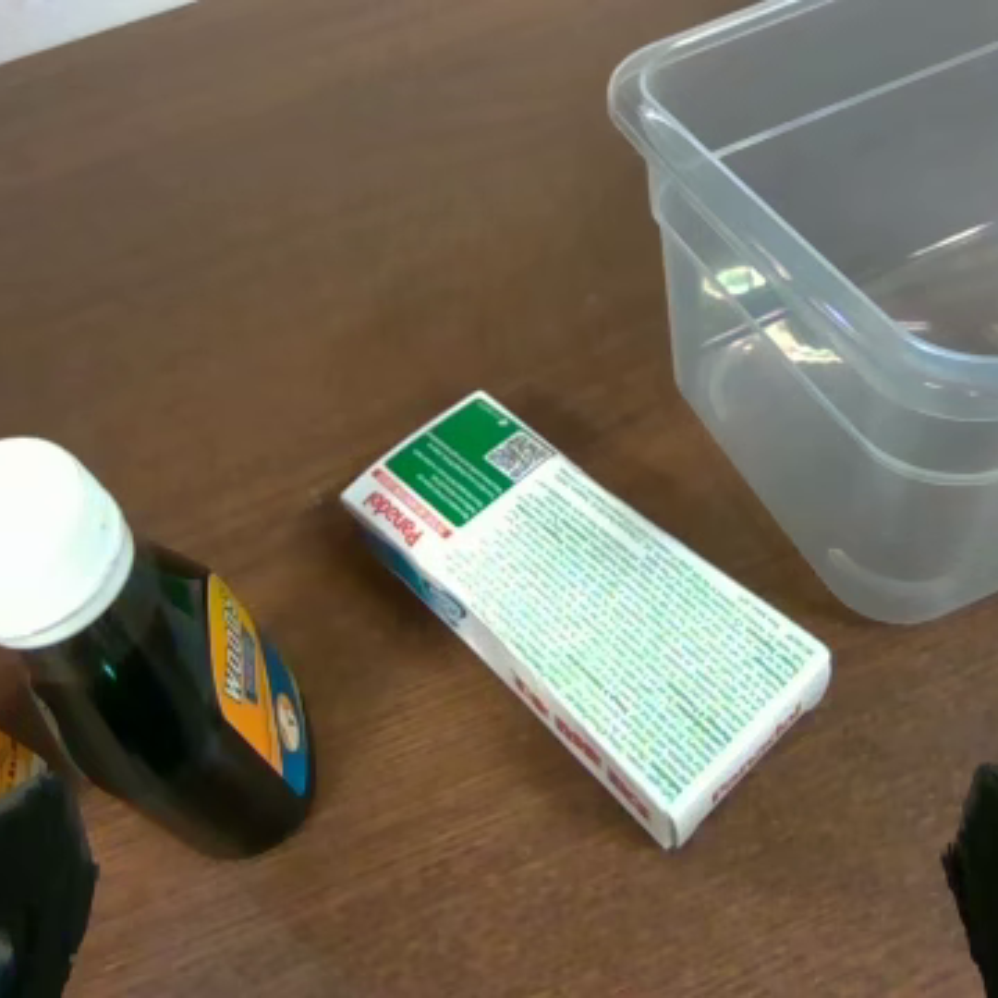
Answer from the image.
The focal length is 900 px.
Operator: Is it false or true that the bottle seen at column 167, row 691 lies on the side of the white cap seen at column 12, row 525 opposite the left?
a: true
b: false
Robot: a: true
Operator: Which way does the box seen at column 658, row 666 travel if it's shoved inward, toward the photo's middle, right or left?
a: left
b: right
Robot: a: left
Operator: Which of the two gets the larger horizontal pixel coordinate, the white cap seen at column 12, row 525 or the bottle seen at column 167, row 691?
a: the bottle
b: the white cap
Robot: a: the bottle
